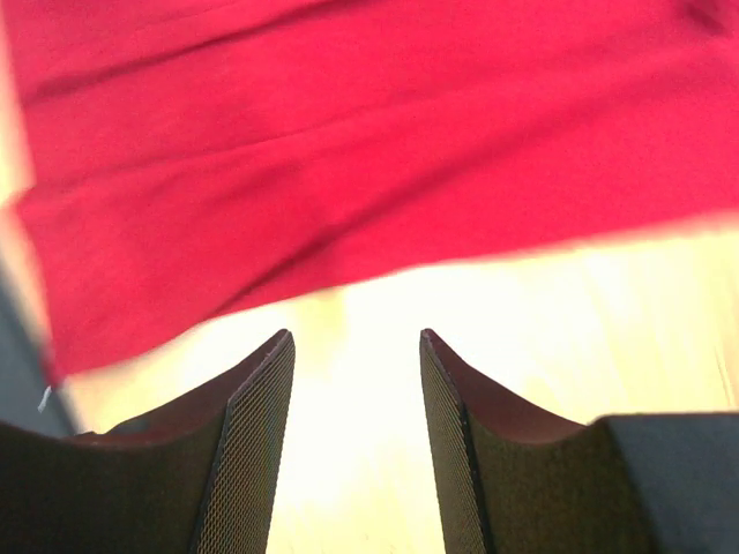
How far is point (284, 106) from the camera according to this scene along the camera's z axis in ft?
0.811

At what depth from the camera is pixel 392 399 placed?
27.5cm

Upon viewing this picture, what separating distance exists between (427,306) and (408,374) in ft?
0.141

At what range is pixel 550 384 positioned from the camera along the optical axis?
284mm

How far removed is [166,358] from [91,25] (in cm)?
18.1

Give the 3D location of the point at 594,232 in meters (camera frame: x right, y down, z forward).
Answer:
(0.134, -0.028, 0.273)

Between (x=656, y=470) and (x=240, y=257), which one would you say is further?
(x=240, y=257)

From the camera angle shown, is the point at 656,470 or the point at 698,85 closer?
the point at 656,470

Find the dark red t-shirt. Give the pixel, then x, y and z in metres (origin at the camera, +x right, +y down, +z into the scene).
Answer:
(346, 150), at (-0.014, -0.072, 0.253)

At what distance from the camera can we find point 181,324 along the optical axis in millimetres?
250

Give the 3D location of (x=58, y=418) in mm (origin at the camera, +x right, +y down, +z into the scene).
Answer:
(-180, 79, 256)

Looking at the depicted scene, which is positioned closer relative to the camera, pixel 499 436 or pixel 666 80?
pixel 499 436

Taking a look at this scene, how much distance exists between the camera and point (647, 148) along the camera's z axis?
27.0 cm

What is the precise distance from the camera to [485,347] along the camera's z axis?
0.277 meters

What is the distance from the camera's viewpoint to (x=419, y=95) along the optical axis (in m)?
0.254

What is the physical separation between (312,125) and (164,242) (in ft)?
0.338

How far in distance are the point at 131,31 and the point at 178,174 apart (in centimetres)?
7.7

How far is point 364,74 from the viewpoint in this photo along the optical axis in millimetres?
249
